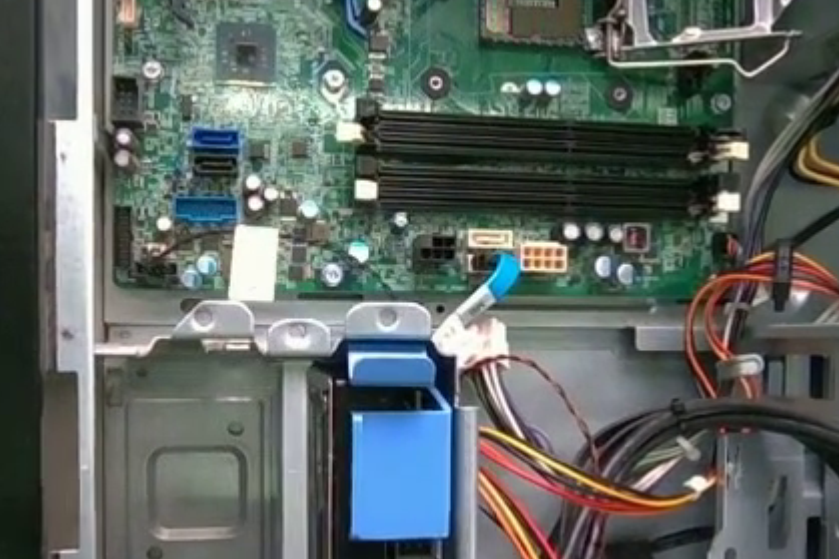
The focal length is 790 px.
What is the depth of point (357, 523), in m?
0.158
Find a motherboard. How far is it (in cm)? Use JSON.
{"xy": [361, 69], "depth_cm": 29.6}
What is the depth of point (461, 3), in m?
0.301
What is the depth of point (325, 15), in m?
0.294
